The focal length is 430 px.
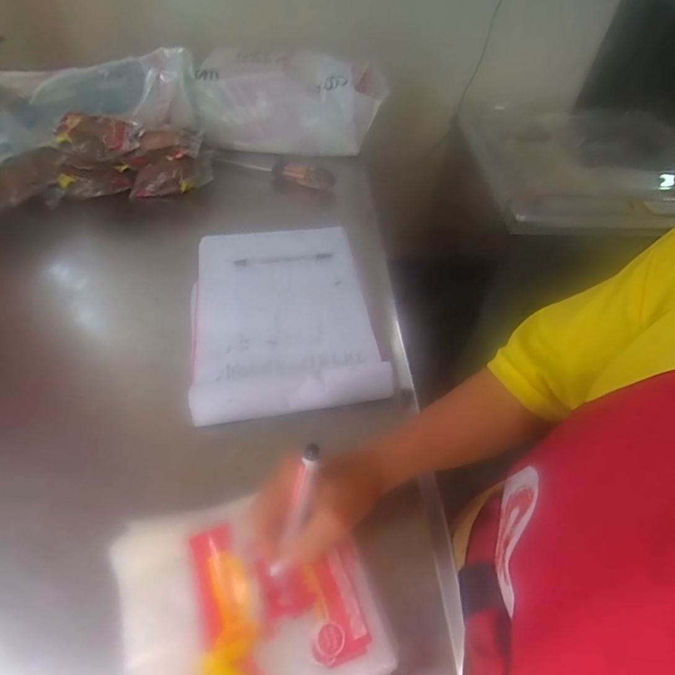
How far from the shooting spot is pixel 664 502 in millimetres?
176

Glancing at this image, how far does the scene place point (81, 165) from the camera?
699 mm

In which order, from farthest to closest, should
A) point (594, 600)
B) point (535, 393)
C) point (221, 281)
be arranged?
1. point (221, 281)
2. point (535, 393)
3. point (594, 600)

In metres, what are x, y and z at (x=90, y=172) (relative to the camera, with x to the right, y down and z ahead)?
(-0.410, -0.273, 0.715)

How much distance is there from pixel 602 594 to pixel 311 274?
0.50 metres

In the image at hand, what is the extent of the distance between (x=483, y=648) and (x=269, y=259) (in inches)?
19.64

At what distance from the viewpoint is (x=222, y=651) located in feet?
1.00

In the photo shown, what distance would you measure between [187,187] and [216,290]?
0.26 m

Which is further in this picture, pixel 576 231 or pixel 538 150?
pixel 538 150

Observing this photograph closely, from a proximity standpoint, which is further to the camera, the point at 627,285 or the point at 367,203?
the point at 367,203

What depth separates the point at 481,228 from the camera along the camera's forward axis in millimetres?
1483

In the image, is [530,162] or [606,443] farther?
[530,162]

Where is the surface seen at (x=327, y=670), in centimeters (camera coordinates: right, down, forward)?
(-0.7, 23.7, 30.6)

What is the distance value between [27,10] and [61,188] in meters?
0.79

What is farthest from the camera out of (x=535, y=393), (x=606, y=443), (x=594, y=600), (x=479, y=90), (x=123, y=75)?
(x=479, y=90)

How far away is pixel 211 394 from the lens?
44.0cm

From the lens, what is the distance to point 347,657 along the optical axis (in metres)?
0.31

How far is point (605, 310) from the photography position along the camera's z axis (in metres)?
0.30

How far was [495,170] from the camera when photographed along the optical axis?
1325 mm

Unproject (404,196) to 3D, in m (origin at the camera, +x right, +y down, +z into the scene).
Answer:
(0.211, -0.441, 1.353)

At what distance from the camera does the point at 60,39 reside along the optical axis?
117.1 centimetres

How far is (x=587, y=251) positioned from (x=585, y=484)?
156.2cm

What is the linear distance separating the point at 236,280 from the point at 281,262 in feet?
0.24
